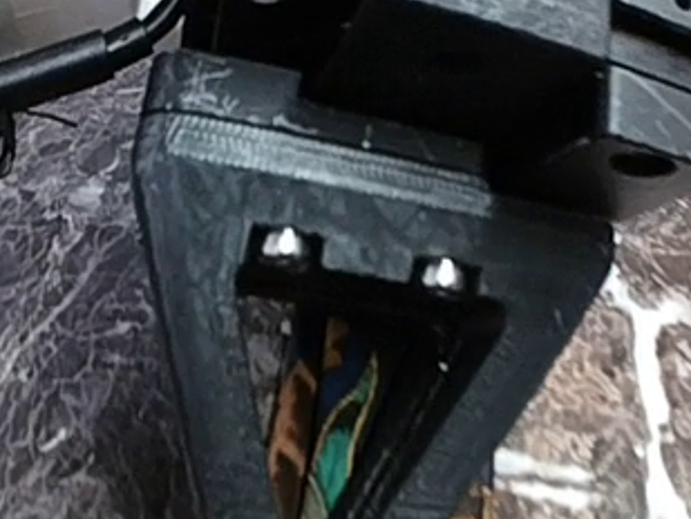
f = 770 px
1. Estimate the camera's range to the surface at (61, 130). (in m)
0.224 m
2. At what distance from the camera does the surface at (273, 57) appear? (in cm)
9.9 cm
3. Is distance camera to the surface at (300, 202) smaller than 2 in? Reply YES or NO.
NO
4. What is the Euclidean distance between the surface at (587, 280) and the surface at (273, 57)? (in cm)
5.2 cm
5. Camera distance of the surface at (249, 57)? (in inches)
3.9 in
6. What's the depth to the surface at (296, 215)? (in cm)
9.3 cm
